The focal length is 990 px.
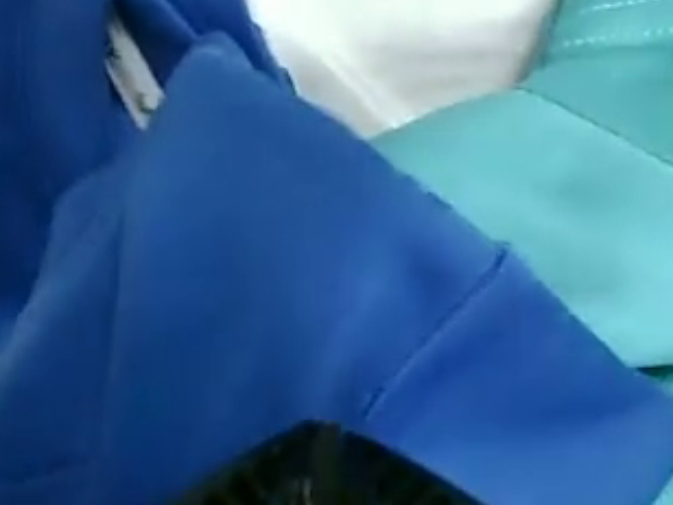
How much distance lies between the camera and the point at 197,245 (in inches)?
5.40

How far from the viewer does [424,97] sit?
0.667 ft

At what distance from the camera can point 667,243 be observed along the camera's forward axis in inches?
6.28

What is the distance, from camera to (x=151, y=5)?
0.611 feet

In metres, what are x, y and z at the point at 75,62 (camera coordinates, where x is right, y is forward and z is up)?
(-0.050, 0.194, 0.036)

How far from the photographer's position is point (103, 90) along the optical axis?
0.641 ft

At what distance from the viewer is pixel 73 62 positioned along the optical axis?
0.636ft

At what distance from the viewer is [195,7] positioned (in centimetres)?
19.7

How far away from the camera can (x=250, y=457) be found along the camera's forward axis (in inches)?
4.73

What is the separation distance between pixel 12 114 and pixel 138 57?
0.030 m

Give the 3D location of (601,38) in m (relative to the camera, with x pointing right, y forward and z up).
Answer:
(0.050, 0.188, 0.040)

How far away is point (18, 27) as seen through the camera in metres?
0.195

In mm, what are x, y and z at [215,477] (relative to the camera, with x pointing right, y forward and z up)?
(-14, 116, -26)
